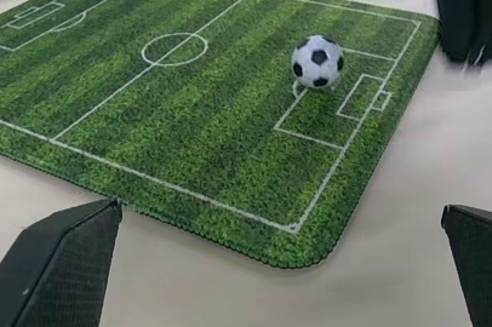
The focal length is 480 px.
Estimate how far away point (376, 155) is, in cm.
17.5
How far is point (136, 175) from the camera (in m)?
0.169
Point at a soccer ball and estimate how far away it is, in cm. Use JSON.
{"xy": [316, 59], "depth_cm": 19.8}
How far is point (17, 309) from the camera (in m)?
0.061
